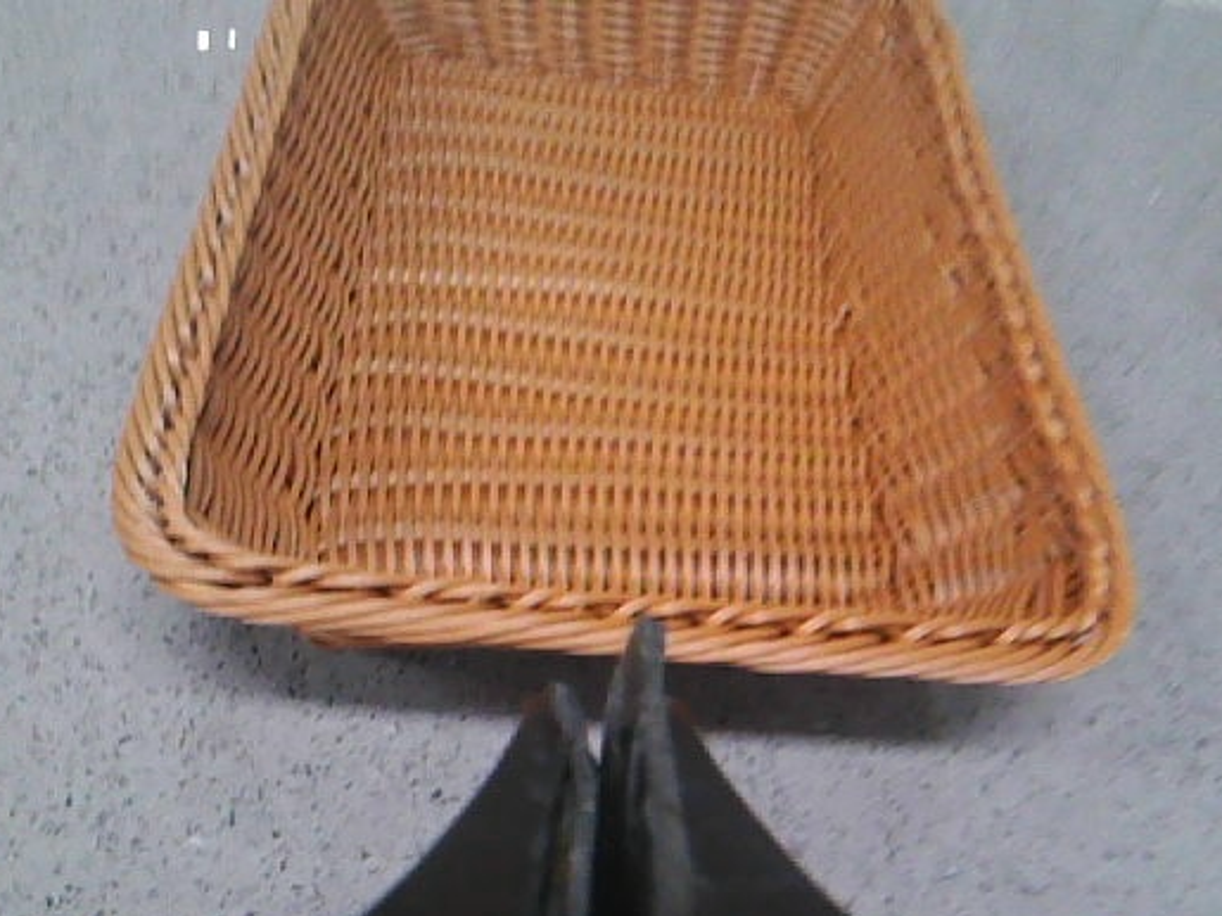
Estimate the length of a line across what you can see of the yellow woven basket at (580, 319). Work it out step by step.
Physical span ≈ 24.6 cm
Opposite edges: (155, 340), (1052, 340)
Apparent span = 1052 − 155 = 897 px
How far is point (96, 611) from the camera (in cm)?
31.2
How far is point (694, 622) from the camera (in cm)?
26.3
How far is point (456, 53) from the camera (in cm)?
47.8
